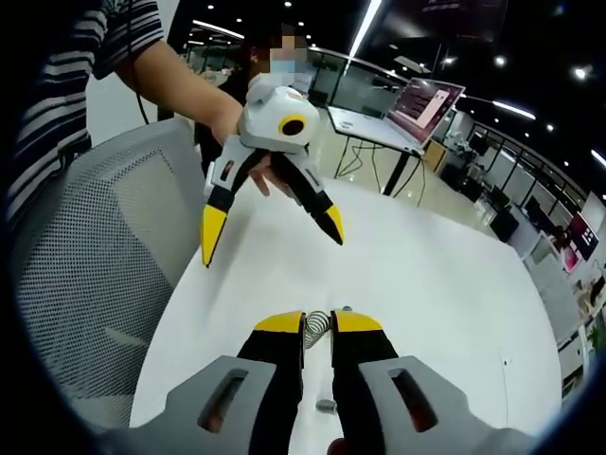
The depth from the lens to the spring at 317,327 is 0.4 ft.
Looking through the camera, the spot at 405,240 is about 1.3 ft away.
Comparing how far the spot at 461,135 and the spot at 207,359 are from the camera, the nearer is the spot at 207,359.
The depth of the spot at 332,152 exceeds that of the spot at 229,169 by 9.0 ft.
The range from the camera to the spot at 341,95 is 14.3 ft.
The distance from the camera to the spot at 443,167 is 12.4 ft.
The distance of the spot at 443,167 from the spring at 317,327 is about 16.3 ft.
